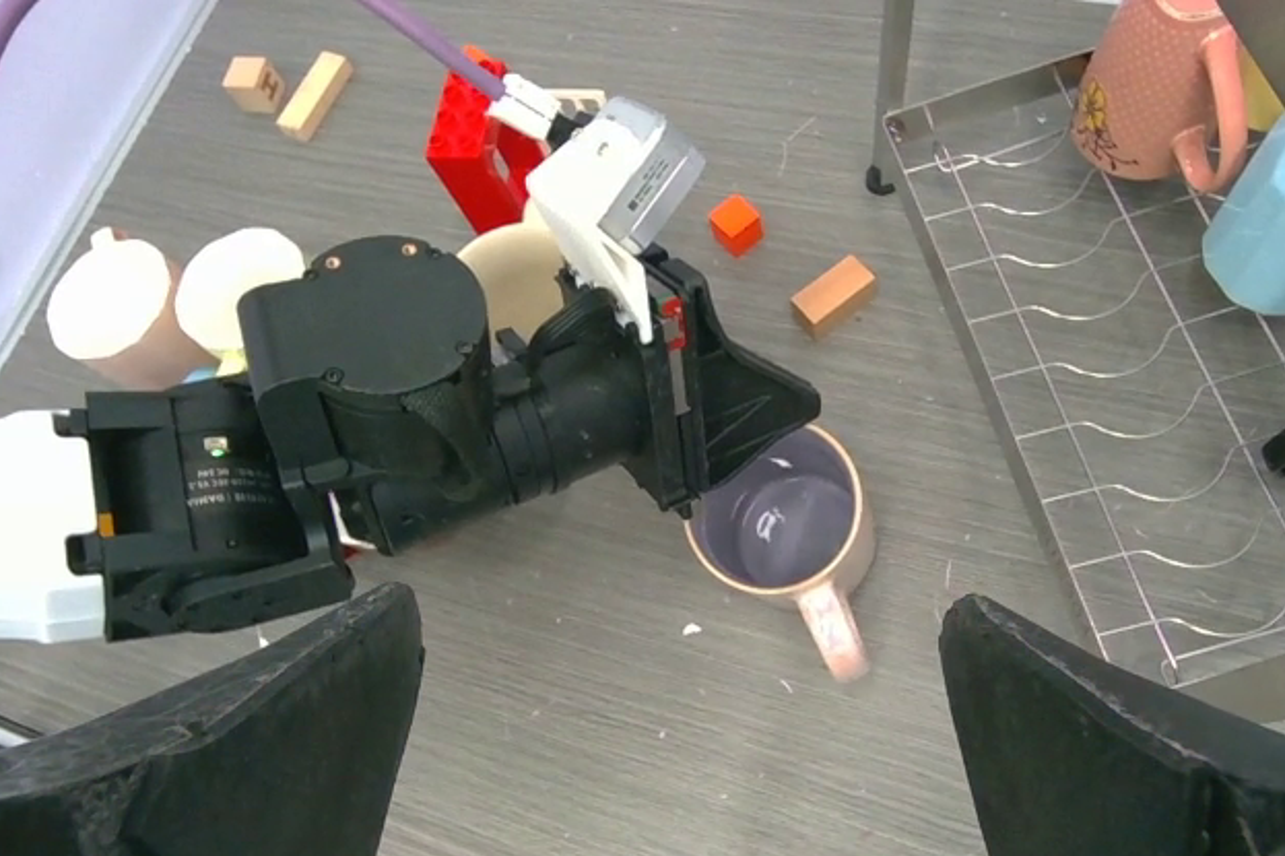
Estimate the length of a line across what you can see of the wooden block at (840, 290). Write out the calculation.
Physical size ≈ 5.6 cm
Edges: (801, 323), (868, 268)
Apparent size = √((868 - 801)² + (323 - 268)²) = 87 px
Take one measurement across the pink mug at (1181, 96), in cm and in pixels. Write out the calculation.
Physical size ≈ 8.8 cm
Edges: (1079, 96), (1244, 96)
Apparent size = 1244 - 1079 = 165 px
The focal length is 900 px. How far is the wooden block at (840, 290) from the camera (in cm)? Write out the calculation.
Distance = focal length · physical size / apparent size = 900 · 5.6 / 87 = 57.9 cm
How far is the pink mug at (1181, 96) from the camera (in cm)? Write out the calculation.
Distance = focal length · physical size / apparent size = 900 · 8.8 / 165 = 48.0 cm
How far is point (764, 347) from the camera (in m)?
0.586
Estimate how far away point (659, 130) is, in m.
0.288
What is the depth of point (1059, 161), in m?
0.586
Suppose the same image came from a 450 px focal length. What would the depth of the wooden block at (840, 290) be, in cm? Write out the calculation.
Distance = focal length · physical size / apparent size = 450 · 5.6 / 87 = 29.0 cm
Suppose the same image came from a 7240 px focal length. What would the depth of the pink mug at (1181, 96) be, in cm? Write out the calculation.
Distance = focal length · physical size / apparent size = 7240 · 8.8 / 165 = 386.1 cm
